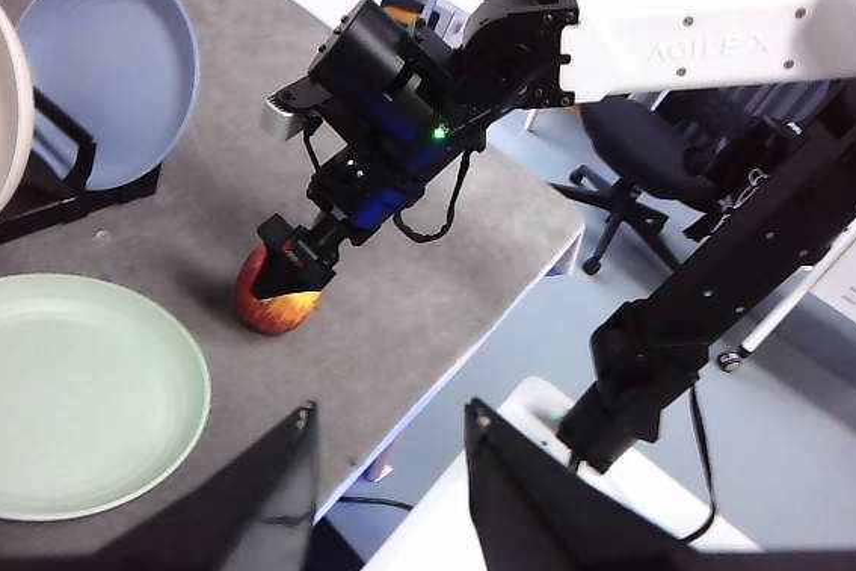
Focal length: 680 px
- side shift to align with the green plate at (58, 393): left 232 millimeters
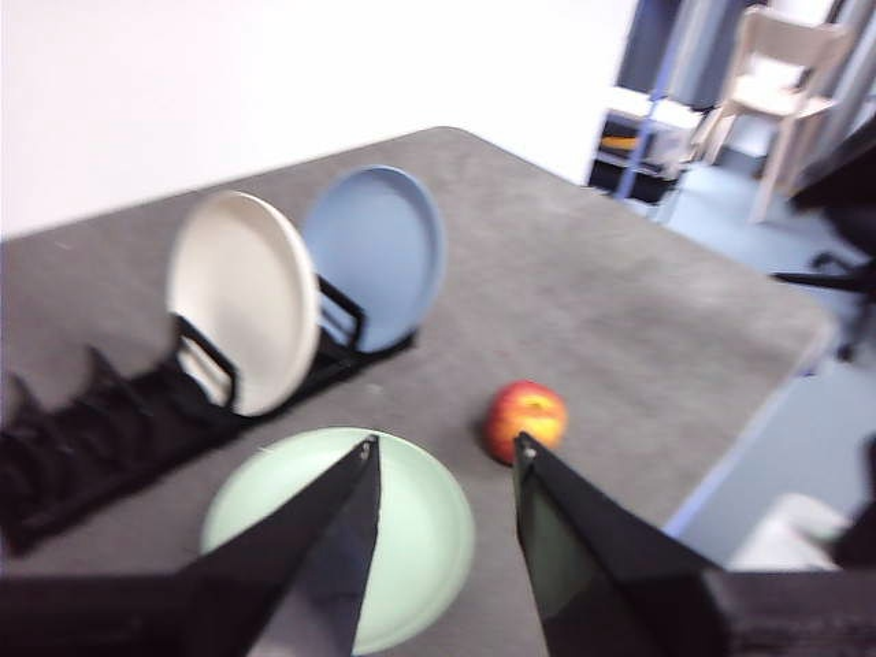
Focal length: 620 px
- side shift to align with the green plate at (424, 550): left 20 millimeters
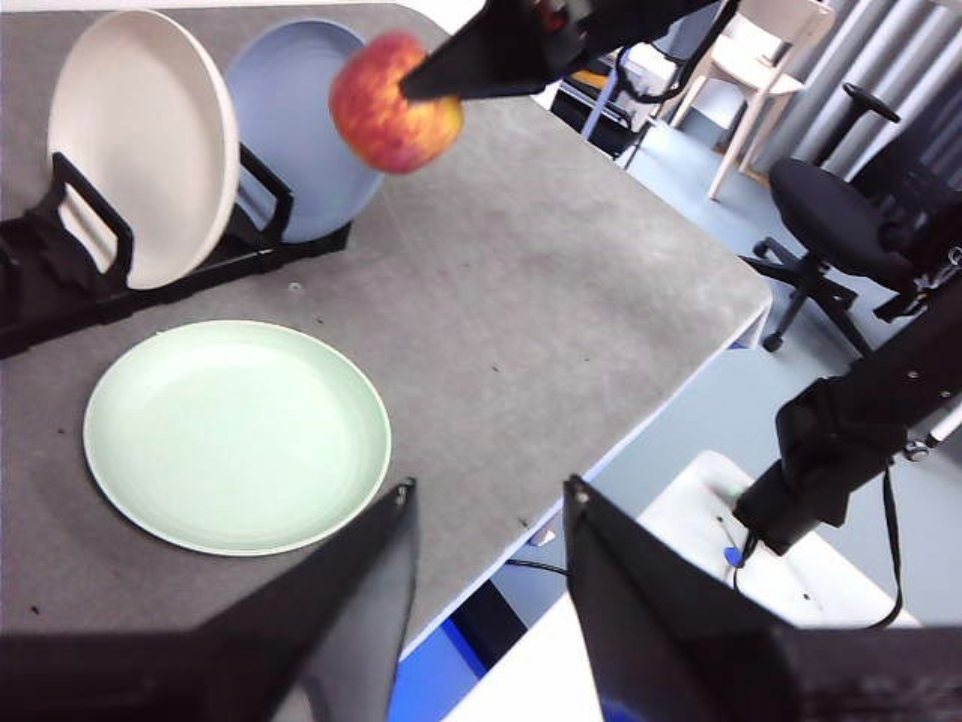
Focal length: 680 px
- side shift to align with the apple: left 48 millimeters
